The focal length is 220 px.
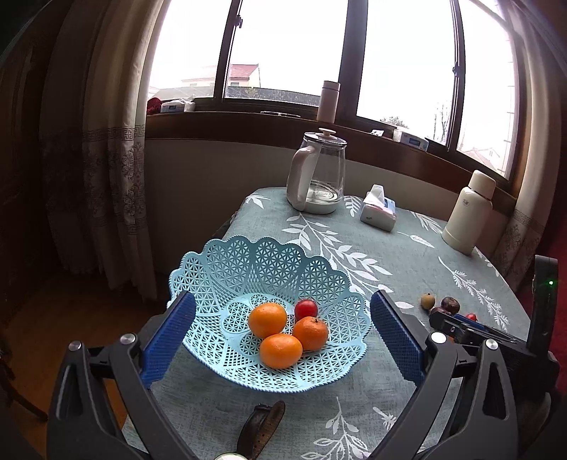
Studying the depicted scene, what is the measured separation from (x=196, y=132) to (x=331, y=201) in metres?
0.581

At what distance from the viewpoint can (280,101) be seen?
79.2cm

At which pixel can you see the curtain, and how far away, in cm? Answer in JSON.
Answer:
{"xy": [106, 159], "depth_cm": 69.2}

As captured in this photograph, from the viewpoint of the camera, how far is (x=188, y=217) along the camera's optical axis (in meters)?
0.910

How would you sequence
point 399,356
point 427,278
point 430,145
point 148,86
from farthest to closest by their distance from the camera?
1. point 430,145
2. point 148,86
3. point 427,278
4. point 399,356

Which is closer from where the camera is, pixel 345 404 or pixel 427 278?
pixel 345 404

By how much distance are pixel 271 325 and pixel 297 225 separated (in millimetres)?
280

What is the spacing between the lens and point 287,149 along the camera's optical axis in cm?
73.8

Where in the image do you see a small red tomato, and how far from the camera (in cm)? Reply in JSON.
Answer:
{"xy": [306, 309], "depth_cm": 25.0}

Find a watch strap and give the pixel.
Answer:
[262, 425]

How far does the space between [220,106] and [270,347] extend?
0.916 meters

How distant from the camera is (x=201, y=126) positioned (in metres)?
0.725

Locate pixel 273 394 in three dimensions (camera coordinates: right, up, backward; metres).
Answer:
(-0.008, -0.159, -0.170)

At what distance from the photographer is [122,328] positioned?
0.826m

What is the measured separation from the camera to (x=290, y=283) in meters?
0.301

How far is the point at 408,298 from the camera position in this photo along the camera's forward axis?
0.317 meters

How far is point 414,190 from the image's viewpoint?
740 millimetres

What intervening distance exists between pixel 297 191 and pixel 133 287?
1153 millimetres

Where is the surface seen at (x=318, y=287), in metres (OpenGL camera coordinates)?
(0.051, -0.076, -0.292)

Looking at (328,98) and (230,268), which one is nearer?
(230,268)

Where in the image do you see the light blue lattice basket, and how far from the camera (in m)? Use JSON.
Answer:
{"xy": [248, 269], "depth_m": 0.295}
